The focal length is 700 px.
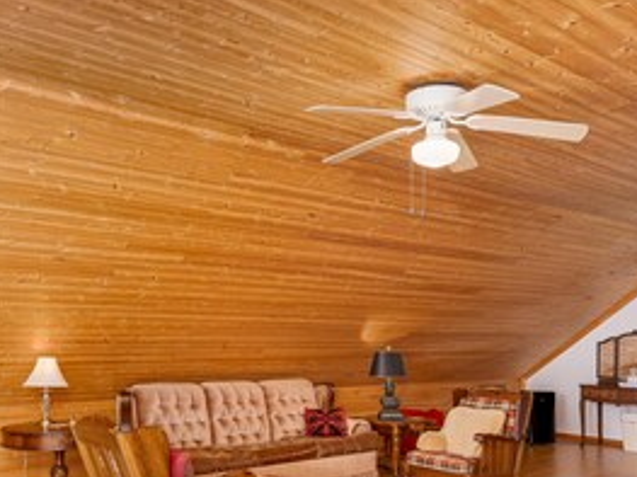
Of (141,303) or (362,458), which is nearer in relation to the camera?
(141,303)

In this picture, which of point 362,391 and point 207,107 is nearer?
point 207,107

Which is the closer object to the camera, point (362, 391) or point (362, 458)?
point (362, 458)

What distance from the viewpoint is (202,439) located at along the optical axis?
19.5ft

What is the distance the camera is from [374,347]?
7.45 metres

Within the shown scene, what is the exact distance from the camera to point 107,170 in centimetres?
409

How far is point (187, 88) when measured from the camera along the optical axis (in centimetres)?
353

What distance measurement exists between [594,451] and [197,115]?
6.90 meters

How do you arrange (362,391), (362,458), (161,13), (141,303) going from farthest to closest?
(362,391) → (362,458) → (141,303) → (161,13)

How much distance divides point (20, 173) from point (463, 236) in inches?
146

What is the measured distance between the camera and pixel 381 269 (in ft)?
20.4

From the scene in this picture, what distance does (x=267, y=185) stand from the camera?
15.4 feet

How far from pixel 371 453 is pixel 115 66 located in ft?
14.6

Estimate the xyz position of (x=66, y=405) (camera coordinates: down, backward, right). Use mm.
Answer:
(1455, -5824, -2190)

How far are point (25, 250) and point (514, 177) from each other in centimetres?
341

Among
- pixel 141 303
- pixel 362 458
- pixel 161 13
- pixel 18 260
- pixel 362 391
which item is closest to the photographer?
pixel 161 13

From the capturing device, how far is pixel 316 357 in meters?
7.14

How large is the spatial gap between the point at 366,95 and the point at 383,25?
74 cm

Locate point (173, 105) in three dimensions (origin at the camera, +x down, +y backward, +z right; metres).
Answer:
(-0.68, -3.76, -0.77)

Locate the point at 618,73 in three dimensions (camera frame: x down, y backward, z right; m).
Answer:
(-0.74, -3.39, 1.38)

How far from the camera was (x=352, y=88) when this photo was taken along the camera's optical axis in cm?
351

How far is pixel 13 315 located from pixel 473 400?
396cm

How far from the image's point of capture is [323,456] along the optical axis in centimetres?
601
